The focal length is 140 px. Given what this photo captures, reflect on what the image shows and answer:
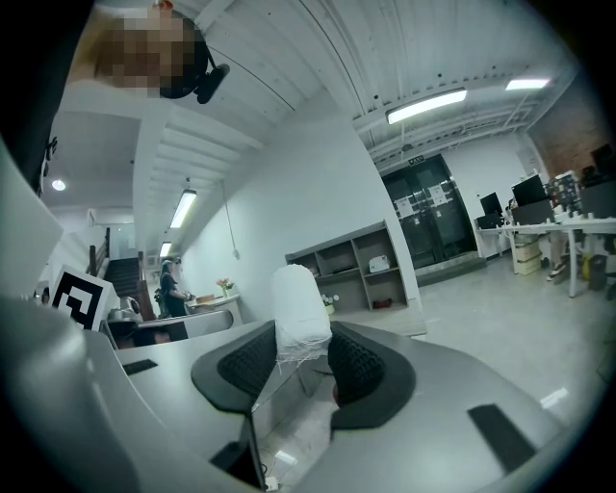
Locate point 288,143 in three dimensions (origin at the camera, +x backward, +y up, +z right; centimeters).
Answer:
(-132.7, 110.4, -22.0)

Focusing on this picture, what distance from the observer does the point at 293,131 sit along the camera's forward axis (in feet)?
4.229

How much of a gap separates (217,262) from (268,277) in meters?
1.231

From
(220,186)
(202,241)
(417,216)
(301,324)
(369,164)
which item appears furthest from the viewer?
(417,216)

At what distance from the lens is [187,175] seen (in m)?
1.556

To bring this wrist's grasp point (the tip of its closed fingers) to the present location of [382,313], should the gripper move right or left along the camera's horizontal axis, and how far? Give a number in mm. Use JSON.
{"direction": "right", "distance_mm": 485}

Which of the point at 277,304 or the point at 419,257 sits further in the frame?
the point at 419,257

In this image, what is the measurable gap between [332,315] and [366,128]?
7.379 ft

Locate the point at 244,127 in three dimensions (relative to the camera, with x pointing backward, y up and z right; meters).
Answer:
(-1.233, 1.320, -0.698)

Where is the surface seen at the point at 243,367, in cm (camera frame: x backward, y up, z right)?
(-6.3, -6.6, -3.6)

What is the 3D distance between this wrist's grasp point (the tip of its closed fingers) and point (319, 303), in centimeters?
1.8

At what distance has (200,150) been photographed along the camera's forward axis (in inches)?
51.84

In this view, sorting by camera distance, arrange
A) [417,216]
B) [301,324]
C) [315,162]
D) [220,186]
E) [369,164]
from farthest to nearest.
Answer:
[417,216], [220,186], [315,162], [369,164], [301,324]

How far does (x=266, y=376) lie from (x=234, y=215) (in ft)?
6.851

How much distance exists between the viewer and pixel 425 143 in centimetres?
219.9

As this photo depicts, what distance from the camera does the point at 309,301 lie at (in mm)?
107

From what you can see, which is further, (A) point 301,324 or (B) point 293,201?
(B) point 293,201

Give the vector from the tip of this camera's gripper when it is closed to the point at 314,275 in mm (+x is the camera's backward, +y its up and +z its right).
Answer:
(-1023, -159, 46)

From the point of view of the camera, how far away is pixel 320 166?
3.846 ft

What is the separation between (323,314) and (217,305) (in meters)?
1.826

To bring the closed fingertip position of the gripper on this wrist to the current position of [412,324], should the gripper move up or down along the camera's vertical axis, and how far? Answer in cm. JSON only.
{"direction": "down", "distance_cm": 33.0}

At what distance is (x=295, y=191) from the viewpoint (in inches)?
51.56

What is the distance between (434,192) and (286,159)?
331.6 cm

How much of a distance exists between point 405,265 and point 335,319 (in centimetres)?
63.1

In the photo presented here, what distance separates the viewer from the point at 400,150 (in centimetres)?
216.0

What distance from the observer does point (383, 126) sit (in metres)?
1.696

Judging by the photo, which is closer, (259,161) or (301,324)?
(301,324)
